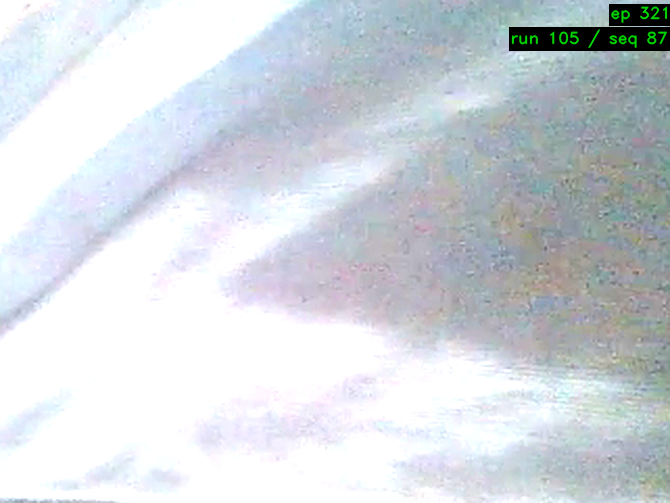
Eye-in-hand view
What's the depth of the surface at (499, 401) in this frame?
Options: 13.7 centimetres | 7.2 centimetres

13.7 centimetres

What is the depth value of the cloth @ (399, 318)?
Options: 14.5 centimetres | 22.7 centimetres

14.5 centimetres

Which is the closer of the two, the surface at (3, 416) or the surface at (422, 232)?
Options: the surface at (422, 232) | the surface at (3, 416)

the surface at (422, 232)

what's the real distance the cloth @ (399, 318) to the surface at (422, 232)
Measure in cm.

1.5 centimetres

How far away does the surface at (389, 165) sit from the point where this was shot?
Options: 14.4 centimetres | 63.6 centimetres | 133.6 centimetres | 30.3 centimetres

14.4 centimetres

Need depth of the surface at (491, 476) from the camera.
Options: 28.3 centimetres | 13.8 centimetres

13.8 centimetres

